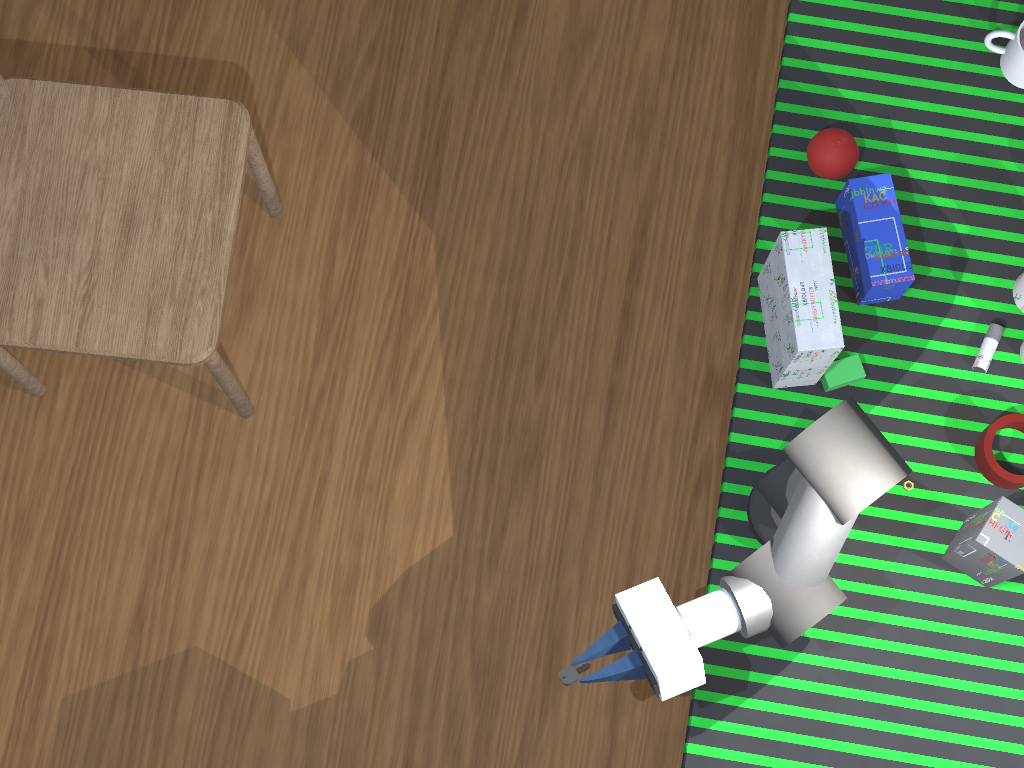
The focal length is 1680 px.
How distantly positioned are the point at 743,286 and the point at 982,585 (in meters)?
0.914

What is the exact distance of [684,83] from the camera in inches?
125.12

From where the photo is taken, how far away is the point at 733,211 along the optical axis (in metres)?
3.119

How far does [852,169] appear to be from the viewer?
2428mm

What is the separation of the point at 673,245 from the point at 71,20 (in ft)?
4.005

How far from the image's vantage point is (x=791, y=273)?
7.252ft

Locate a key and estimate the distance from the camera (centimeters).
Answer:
(572, 674), 201.6 centimeters

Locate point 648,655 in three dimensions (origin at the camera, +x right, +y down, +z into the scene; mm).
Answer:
(161, 321, 1987)

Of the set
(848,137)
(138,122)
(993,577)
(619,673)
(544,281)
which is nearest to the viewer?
(619,673)

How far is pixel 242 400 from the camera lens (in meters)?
2.903

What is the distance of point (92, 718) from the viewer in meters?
2.897

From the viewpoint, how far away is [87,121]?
2.663 meters

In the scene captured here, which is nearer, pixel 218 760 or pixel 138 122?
pixel 138 122

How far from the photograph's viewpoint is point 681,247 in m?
3.102

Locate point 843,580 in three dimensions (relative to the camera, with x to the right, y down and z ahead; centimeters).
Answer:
(45.9, 27.2, 232.8)

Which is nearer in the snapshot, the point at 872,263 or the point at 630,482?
the point at 872,263

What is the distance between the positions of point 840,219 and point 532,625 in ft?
3.074

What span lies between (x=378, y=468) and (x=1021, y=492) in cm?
114.9

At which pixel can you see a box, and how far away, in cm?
(990,544), 216.4 cm
